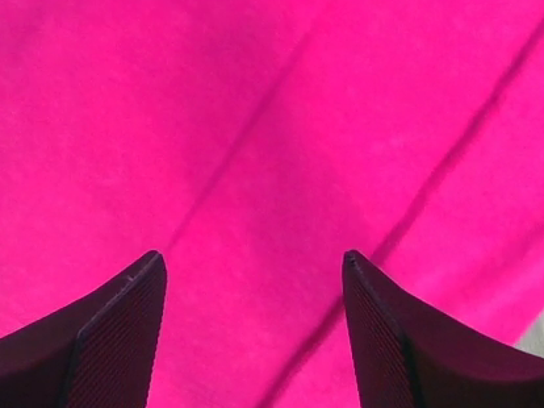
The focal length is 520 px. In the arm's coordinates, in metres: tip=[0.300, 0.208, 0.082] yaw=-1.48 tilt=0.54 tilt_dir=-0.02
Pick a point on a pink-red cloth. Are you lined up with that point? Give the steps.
Pink-red cloth: at (246, 75)
Spot straight below the gripper: (246, 191)
Gap right in the image ≈ 0.001 m
Gap up in the image ≈ 0.046 m
Image right, in the arm's axes = (cos(yaw), sin(yaw)) = (cos(-1.48), sin(-1.48)) = (0.091, -0.996)
Image up, in the arm's axes = (-sin(yaw), cos(yaw)) = (0.996, 0.091)
Move = gap right × image right + gap up × image up = 0.001 × (0.091, -0.996) + 0.046 × (0.996, 0.091) = (0.046, 0.003) m
Target = tip + move = (0.300, 0.208) + (0.046, 0.003) = (0.346, 0.211) m
Length of the move = √(0.046² + 0.003²) = 0.046 m
Lined up (within 0.02 m)? 0.046 ≥ 0.02, so no
